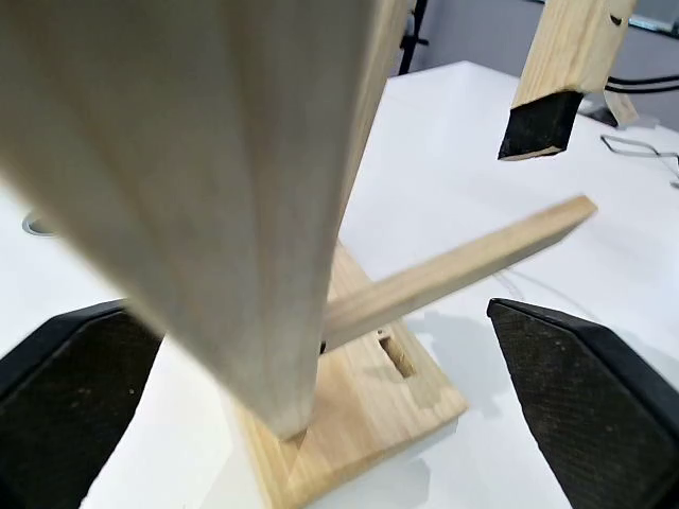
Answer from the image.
camera to pixel <122, 127> distance pls
6.2 cm
Depth reading at pixel <81, 383>?
6.5 cm
Where along the depth axis is pixel <412, 437>, counting from the camera?
18.8 cm
Measured from the camera, is pixel <191, 469> farther than pixel <181, 40>? Answer yes or no.
Yes
camera to pixel <115, 352> distance pls
7.3 cm
What is the depth value of pixel <98, 113>?
6.1 cm
